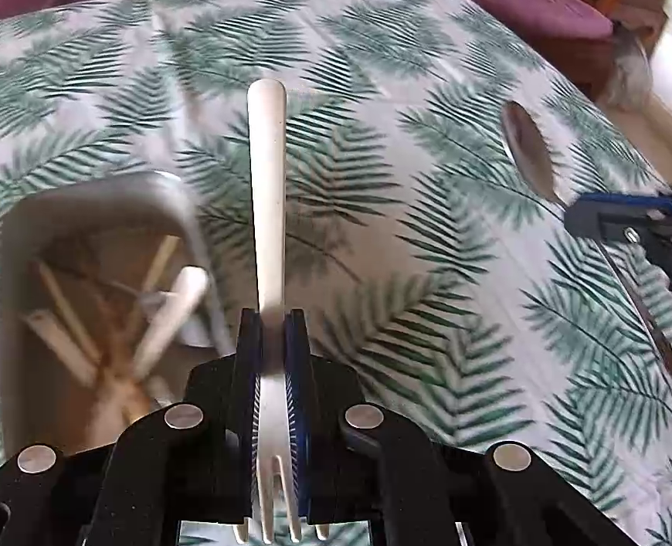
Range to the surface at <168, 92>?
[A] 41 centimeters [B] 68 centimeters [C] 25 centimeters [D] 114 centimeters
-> A
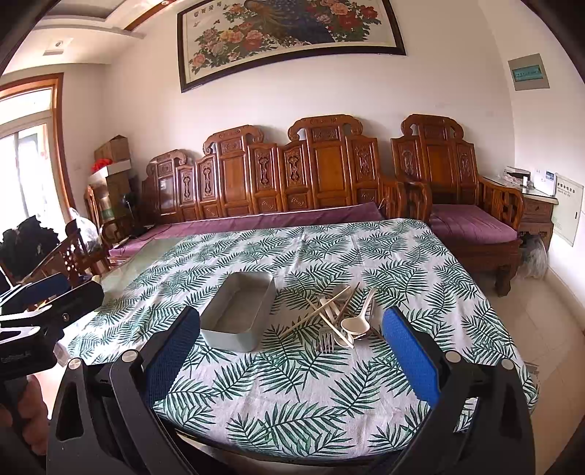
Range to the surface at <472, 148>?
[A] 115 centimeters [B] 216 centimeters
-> A
